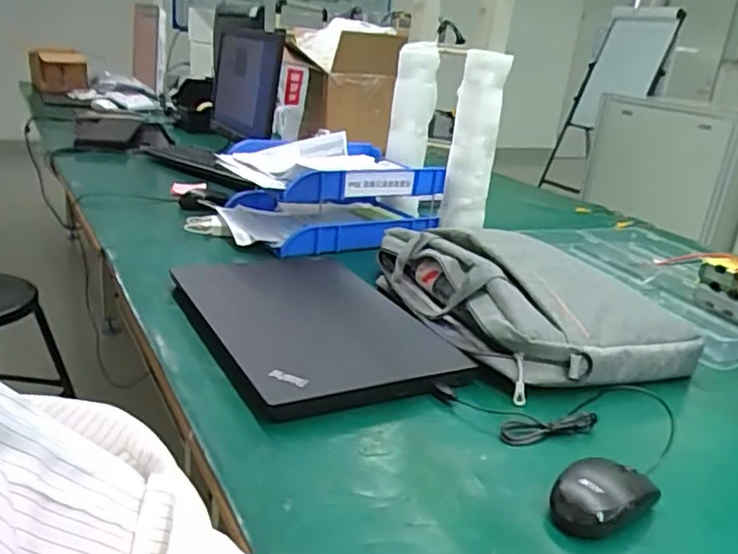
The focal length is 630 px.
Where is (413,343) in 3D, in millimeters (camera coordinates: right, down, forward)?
(54, 80, 760)

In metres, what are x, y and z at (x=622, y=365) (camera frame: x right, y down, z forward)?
(0.301, 0.104, 0.749)

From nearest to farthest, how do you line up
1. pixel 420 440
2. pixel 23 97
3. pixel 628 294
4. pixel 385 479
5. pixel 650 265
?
pixel 385 479, pixel 420 440, pixel 628 294, pixel 650 265, pixel 23 97

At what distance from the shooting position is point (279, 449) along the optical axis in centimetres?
56.4

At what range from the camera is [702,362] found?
0.848m

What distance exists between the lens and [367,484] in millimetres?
533

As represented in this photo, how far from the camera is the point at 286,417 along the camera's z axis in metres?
0.596

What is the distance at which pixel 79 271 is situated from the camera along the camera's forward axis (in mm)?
2491

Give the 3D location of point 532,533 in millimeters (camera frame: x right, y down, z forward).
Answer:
(132, 207, 510)

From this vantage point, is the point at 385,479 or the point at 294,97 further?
the point at 294,97

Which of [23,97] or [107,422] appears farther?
[23,97]

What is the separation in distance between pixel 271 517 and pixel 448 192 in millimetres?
814

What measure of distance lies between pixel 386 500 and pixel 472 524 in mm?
71

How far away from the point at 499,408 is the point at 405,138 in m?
0.775

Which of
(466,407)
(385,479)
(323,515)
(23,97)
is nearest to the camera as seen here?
(323,515)

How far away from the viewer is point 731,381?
0.835 meters

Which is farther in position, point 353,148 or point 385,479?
point 353,148

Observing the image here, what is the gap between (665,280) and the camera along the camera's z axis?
1134 millimetres

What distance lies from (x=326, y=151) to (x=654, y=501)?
90.3 cm

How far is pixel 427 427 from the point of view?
633mm

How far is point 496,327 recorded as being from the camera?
0.731m

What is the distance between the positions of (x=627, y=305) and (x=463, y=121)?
0.477 metres

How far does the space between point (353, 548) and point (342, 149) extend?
2.976 feet
